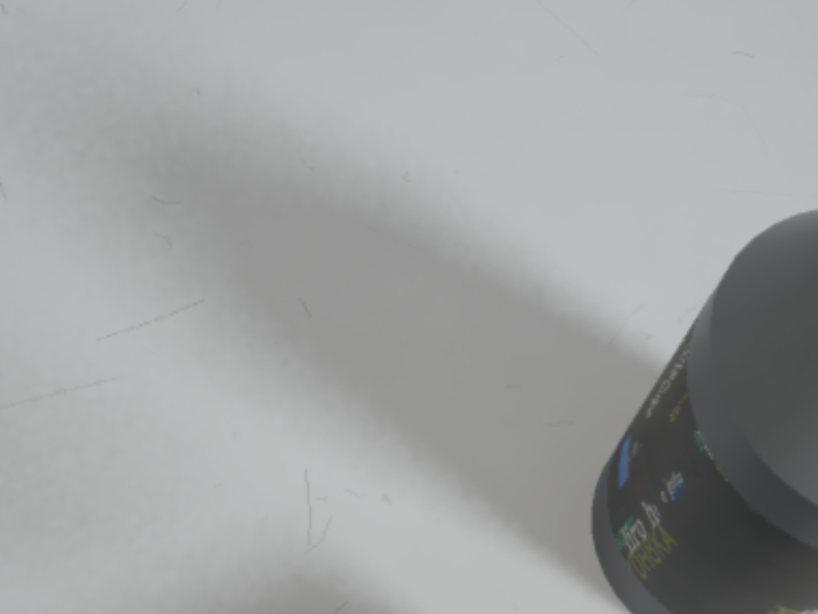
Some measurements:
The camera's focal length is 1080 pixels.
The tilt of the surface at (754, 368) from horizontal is 58°.
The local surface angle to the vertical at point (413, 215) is 90°.
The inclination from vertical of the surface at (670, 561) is 0°.
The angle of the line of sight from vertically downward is 30°.
